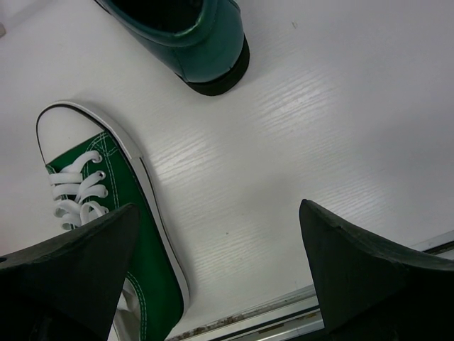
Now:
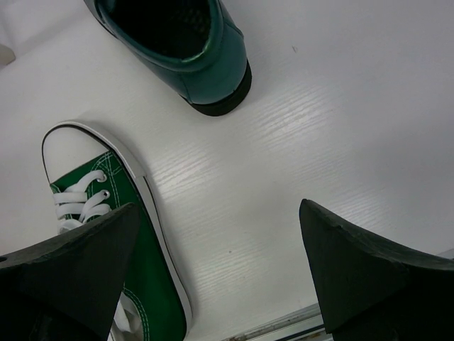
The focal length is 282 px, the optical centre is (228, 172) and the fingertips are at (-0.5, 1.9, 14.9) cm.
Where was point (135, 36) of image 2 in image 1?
[127, 10]
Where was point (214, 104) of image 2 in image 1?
[210, 83]
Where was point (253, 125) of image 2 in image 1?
[251, 105]
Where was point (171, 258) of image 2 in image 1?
[169, 242]
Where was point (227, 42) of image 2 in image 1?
[222, 14]
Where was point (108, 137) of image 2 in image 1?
[103, 117]
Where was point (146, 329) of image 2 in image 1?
[143, 312]
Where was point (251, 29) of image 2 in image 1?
[249, 3]
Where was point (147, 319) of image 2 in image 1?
[145, 303]
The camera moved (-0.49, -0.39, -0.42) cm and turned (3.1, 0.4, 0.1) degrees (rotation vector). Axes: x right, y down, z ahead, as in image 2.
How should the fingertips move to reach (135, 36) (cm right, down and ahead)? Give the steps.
In image 1: (127, 10)
Lens distortion: small
Corrected for the turn = (127, 10) rotated by (-3.1, -0.4, -0.1) degrees = (127, 30)
Parallax in x = 127 - 135 = -8 px, too small to triangulate
Depth by eye ~ 22.4 cm
Right of the camera = (x - centre x) * depth / focal length = (135 - 228) * 22.4 / 282 = -7.4 cm
Down from the camera = (y - centre y) * depth / focal length = (36 - 172) * 22.4 / 282 = -10.8 cm
From the fingertips = (right, down, depth) - fingertips = (-7.4, -10.8, 22.4) - (-0.5, 1.9, 14.9) = (-6.9, -12.7, 7.5) cm
Between the fingers? no
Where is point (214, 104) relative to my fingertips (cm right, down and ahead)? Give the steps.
In image 1: (210, 83)
Lens distortion: small
Corrected for the turn = (210, 83) rotated by (-3.1, -0.4, -0.1) degrees = (208, 100)
Parallax in x = 208 - 214 = -6 px, too small to triangulate
Depth by eye ~ 26.0 cm
Right of the camera = (x - centre x) * depth / focal length = (214 - 228) * 26.0 / 282 = -1.3 cm
Down from the camera = (y - centre y) * depth / focal length = (104 - 172) * 26.0 / 282 = -6.3 cm
From the fingertips = (right, down, depth) - fingertips = (-1.3, -6.3, 26.0) - (-0.5, 1.9, 14.9) = (-0.8, -8.2, 11.1) cm
Between the fingers? no
